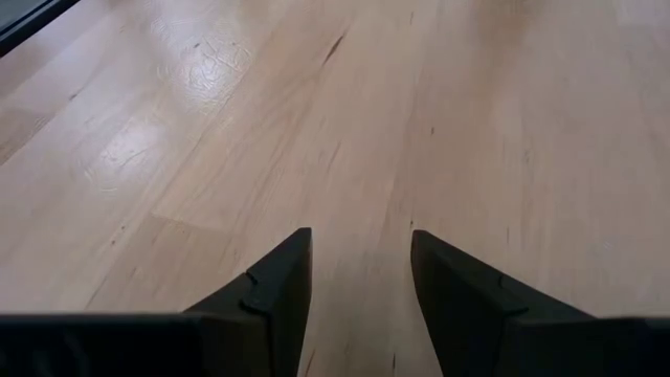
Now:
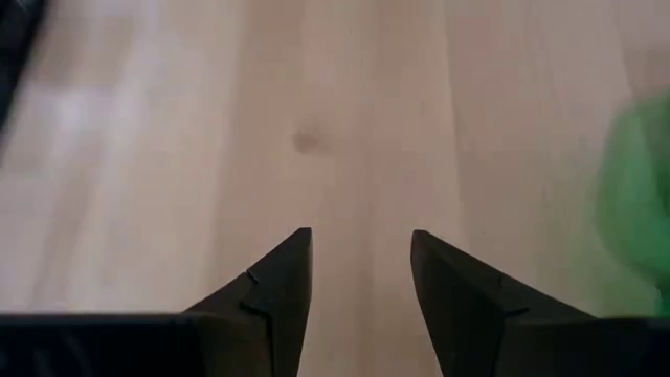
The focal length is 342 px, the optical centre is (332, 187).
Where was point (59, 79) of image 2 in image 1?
out of view
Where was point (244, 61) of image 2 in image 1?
hidden
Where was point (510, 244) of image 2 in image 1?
out of view
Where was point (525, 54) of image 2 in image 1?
out of view
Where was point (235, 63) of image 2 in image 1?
hidden
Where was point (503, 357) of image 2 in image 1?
on the gripper
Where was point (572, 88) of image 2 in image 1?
out of view
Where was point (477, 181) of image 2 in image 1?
out of view
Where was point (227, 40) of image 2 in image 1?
[78, 253]
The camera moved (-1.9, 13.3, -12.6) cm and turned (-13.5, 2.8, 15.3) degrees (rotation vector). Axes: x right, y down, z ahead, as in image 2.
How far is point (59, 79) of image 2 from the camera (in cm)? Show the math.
In image 1: out of view, so can't triangulate
Depth ≈ 28.1 cm
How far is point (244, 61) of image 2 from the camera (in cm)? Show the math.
In image 1: hidden, so can't triangulate
Depth ≈ 24.8 cm
